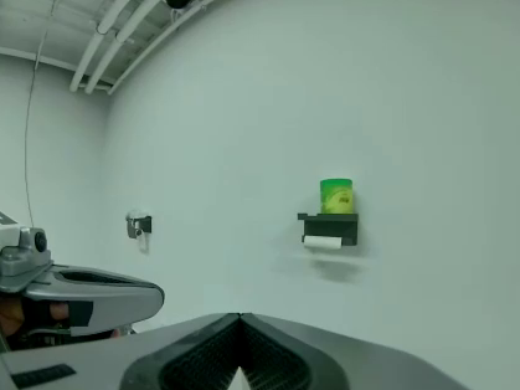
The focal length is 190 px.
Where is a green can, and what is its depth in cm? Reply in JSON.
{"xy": [338, 195], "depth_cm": 46.5}
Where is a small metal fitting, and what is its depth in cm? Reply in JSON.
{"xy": [138, 224], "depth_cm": 114.6}
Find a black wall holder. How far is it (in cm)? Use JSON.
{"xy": [329, 231], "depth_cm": 51.1}
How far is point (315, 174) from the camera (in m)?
0.58
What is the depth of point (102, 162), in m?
1.89
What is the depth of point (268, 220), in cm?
67.7
